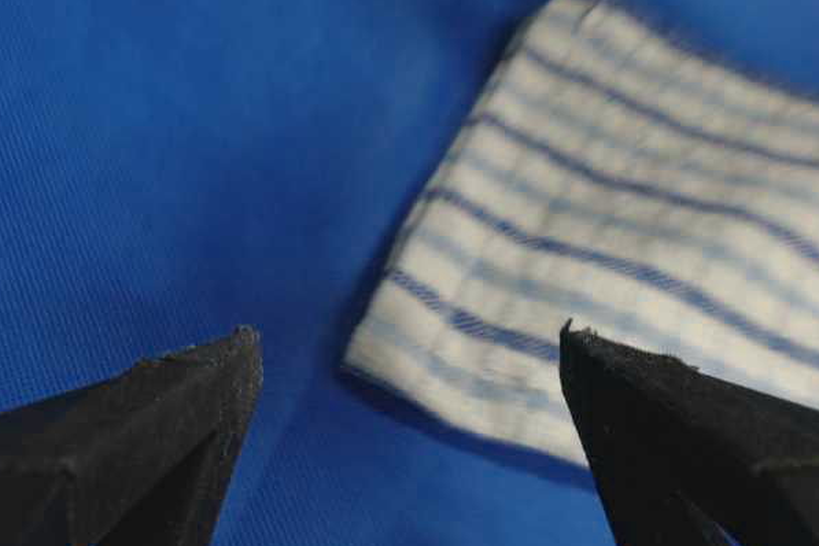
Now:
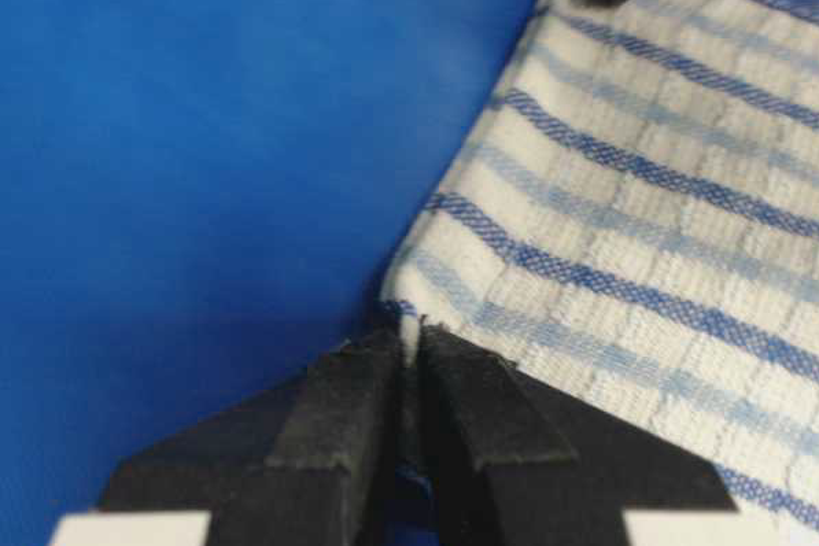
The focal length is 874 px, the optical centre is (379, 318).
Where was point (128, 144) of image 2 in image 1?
[117, 144]
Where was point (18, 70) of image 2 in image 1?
[34, 88]
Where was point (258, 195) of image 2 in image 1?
[217, 182]
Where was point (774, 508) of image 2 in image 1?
hidden
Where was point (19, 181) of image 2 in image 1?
[34, 170]
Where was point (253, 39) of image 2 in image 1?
[214, 68]
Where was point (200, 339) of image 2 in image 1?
[171, 286]
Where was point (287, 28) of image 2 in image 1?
[241, 60]
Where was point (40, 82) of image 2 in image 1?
[51, 98]
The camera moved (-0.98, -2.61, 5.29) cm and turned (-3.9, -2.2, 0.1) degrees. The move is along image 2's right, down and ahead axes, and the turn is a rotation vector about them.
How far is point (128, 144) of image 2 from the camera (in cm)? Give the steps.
Match in image 1: (117, 144)
Lens distortion: small
Corrected for the turn = (117, 144) rotated by (3.9, 2.2, -0.1) degrees = (149, 84)
Disparity in y = 84 - 144 = -60 px
Pixels from centre = 84 - 318 = -234 px
Depth = (focal length · move down - pixels from centre · move ahead) / disparity = (874 · (-2.61) - (-234) · 5.29) / (-60) = (-2281.14 - (-1237.86)) / (-60) = -1043.28 / (-60) = 17.4 cm
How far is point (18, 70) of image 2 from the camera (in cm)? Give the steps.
Match in image 1: (34, 88)
Lens distortion: small
Corrected for the turn = (34, 88) rotated by (3.9, 2.2, -0.1) degrees = (65, 28)
Disparity in x = 65 - 18 = 47 px
Pixels from centre = 65 - 379 = -314 px
Depth = (focal length · move right - pixels from centre · move ahead) / disparity = (874 · (-0.98) - (-314) · 5.29) / 47 = (-856.52 - (-1661.06)) / 47 = 804.54 / 47 = 17.1 cm
